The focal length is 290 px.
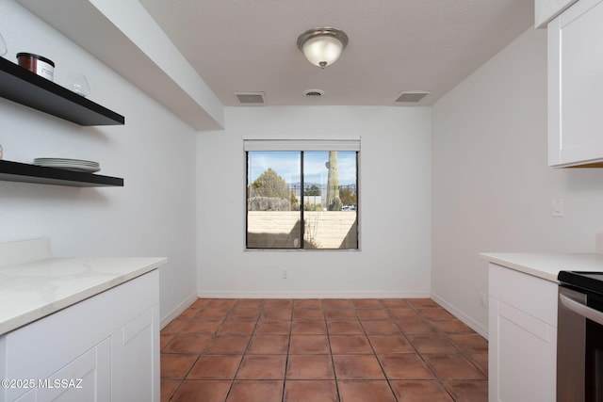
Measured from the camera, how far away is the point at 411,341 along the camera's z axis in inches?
99.1

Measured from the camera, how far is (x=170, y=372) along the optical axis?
206cm

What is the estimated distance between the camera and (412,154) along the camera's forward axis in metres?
3.71

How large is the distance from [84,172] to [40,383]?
39.4 inches

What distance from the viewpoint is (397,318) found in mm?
3016

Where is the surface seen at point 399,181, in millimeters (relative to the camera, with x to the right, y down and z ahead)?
(1258, -253, 3707)

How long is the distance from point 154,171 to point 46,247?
1262mm

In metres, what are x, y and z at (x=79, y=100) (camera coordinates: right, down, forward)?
(-1.05, -0.48, 1.38)

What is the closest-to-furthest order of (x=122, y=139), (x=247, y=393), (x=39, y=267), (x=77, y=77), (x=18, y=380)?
(x=18, y=380) → (x=39, y=267) → (x=77, y=77) → (x=247, y=393) → (x=122, y=139)

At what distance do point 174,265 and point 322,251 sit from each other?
174 cm

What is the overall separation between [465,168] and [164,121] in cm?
302

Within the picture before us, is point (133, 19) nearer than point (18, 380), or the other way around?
point (18, 380)

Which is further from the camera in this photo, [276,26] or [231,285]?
[231,285]

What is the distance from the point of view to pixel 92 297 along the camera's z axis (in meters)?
1.00

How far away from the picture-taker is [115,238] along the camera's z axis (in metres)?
2.09

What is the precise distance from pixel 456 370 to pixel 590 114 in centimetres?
179

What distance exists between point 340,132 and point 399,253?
1720mm

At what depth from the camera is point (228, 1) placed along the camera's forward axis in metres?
1.78

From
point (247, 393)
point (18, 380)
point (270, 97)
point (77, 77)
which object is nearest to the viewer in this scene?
point (18, 380)

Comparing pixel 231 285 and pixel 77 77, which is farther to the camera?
pixel 231 285

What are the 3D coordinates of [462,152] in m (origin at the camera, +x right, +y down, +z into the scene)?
(1.65, -0.49, 2.98)

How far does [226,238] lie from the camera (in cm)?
371

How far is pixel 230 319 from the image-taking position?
300 centimetres
